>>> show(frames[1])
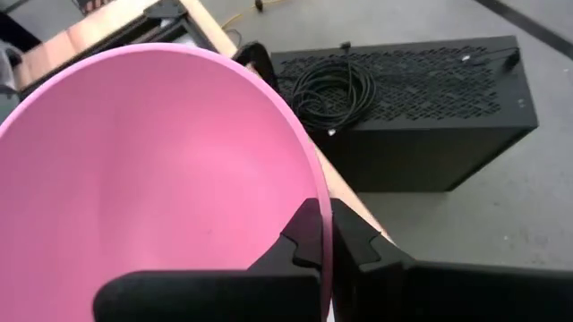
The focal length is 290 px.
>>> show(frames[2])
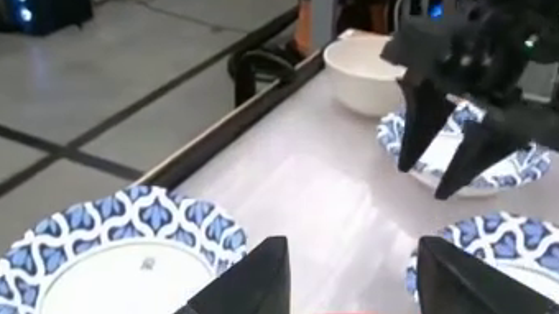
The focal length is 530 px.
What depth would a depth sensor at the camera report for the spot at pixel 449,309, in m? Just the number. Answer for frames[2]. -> 0.085
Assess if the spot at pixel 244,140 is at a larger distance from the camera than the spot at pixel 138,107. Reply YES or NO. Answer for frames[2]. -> NO.
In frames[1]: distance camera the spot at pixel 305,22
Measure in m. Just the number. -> 1.554
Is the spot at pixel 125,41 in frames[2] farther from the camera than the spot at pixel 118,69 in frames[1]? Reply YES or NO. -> YES.
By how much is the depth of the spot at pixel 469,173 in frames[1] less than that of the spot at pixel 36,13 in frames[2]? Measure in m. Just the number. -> 2.086
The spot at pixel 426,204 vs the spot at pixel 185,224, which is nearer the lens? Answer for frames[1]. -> spot at pixel 185,224
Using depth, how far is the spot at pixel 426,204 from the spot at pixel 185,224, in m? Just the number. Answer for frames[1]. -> 1.134
